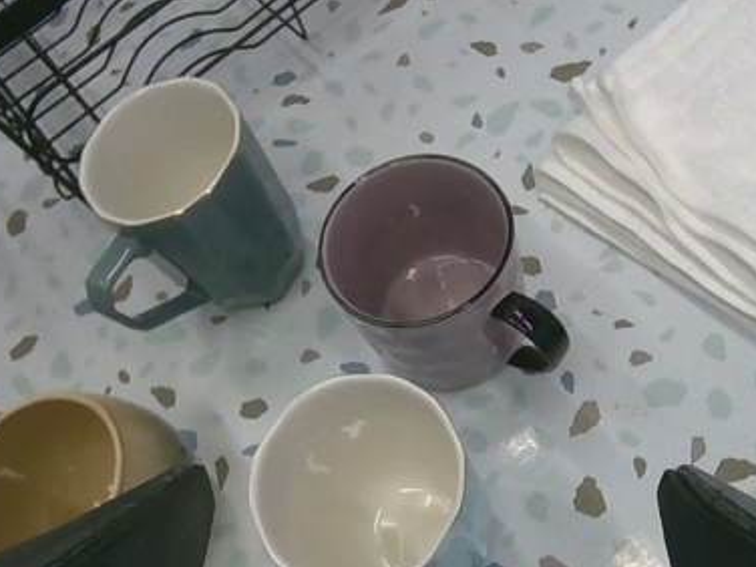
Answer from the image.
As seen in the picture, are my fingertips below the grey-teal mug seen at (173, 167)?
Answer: yes
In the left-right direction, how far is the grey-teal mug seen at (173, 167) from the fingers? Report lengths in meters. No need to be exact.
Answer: left 0.13m
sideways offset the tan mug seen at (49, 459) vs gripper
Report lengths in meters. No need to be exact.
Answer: left 0.19m
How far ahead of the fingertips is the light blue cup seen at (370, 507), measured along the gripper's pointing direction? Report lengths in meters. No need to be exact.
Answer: 0.11m
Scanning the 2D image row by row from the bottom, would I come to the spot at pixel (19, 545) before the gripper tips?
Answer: yes
